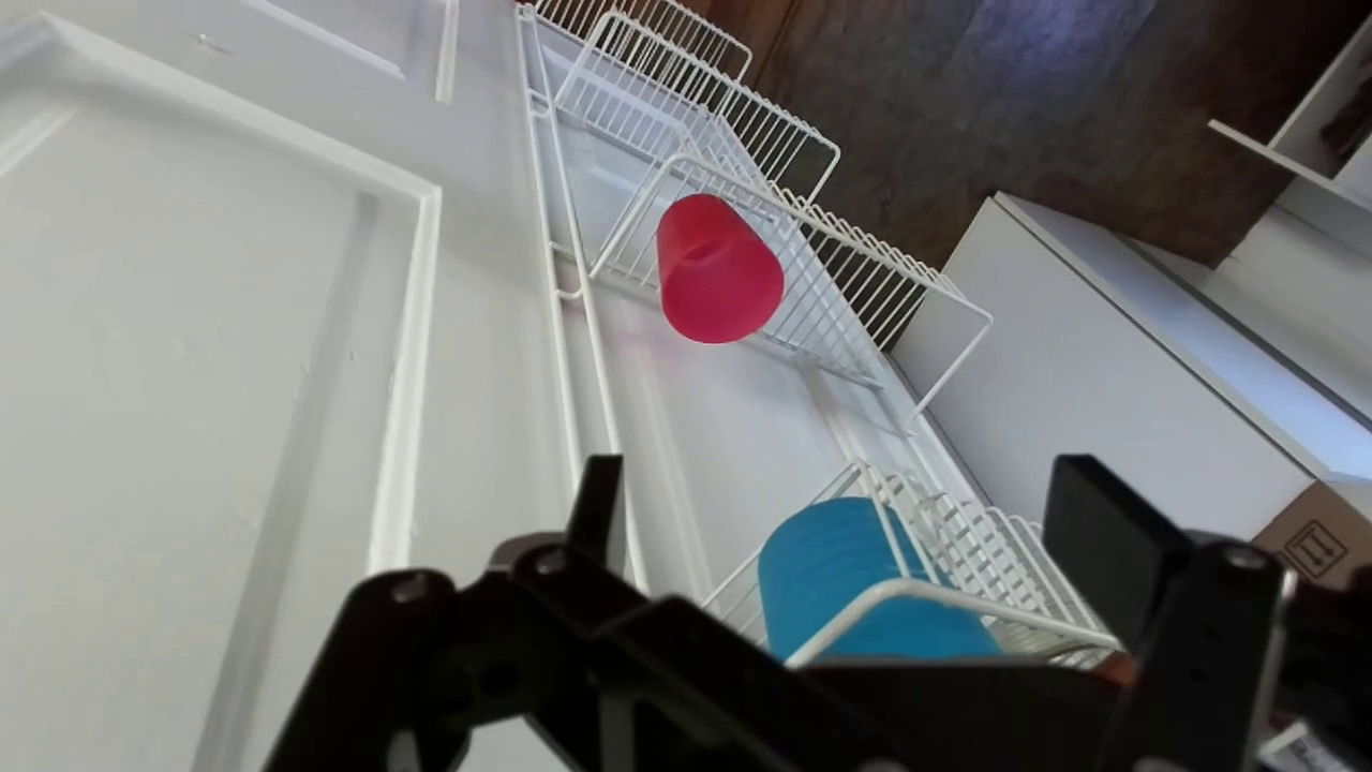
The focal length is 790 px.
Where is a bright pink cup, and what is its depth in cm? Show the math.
Pixel: (716, 264)
Edge pixels: (714, 197), (727, 341)
Apparent span = sqrt((727 - 714)^2 + (341 - 197)^2) = 145 px
Physical span ≈ 9.3 cm
Depth = focal length * physical span / apparent span = 790 * 9.3 / 145 = 50.7 cm
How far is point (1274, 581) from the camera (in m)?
0.109
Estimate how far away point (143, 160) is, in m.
0.399
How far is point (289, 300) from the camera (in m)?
0.376
